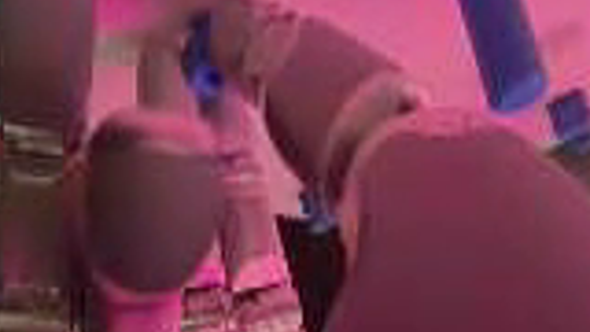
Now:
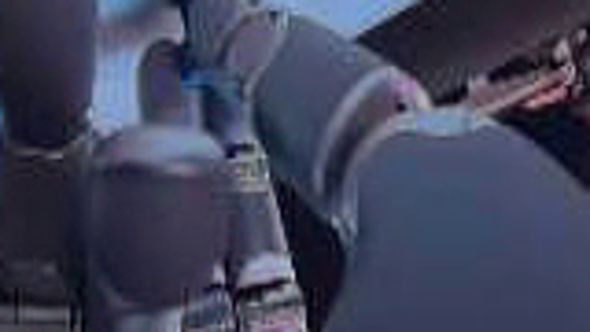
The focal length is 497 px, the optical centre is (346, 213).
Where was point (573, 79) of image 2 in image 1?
out of view
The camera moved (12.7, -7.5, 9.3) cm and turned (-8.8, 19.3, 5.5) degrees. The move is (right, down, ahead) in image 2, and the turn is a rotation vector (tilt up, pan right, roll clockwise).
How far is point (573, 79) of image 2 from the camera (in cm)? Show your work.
Same point in image 1: out of view, so can't triangulate
Estimated depth ≈ 141.2 cm
